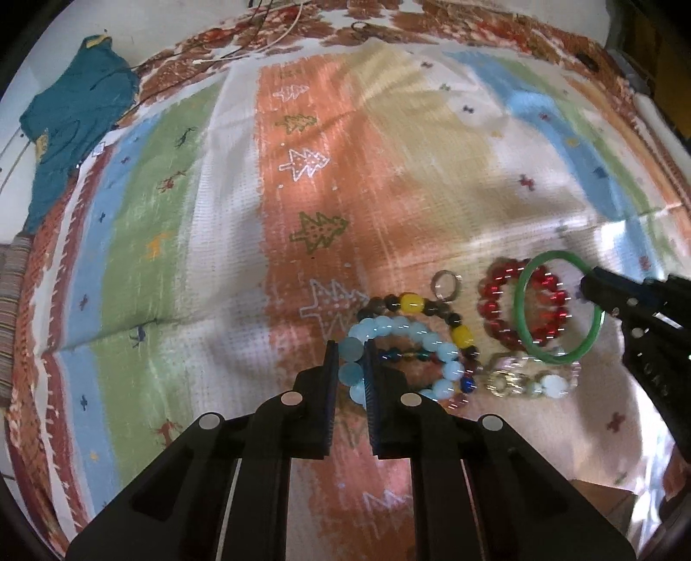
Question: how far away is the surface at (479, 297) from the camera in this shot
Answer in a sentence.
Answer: The surface at (479, 297) has a depth from the camera of 6.3 inches.

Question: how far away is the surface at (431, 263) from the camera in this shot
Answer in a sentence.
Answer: The surface at (431, 263) has a depth from the camera of 6.5 inches.

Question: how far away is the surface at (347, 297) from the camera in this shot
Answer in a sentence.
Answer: The surface at (347, 297) has a depth from the camera of 6.3 inches.

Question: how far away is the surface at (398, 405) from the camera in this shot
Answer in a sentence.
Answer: The surface at (398, 405) has a depth from the camera of 2.9 inches.

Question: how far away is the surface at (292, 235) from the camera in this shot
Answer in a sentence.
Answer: The surface at (292, 235) has a depth from the camera of 7.3 inches.

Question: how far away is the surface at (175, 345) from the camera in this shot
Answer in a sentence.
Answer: The surface at (175, 345) has a depth from the camera of 5.8 inches.

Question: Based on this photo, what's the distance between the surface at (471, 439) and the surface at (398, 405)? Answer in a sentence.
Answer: The straight-line distance between the surface at (471, 439) and the surface at (398, 405) is 1.0 inches.

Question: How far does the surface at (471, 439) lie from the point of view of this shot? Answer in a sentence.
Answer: The camera sees the surface at (471, 439) at a depth of 2.4 inches.

